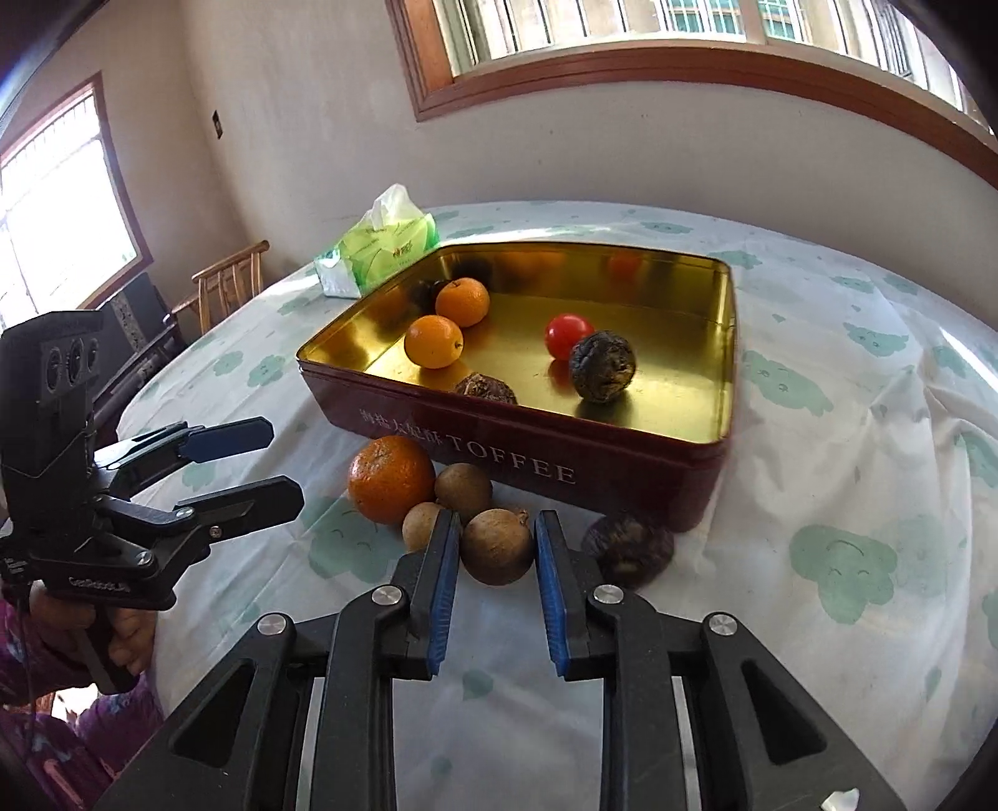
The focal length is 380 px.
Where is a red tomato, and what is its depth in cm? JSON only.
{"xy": [566, 327], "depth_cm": 21.7}
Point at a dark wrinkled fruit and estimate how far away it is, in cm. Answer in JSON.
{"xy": [600, 362], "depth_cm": 18.1}
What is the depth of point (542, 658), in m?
0.116
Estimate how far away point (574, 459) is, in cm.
13.9
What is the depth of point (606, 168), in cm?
56.6
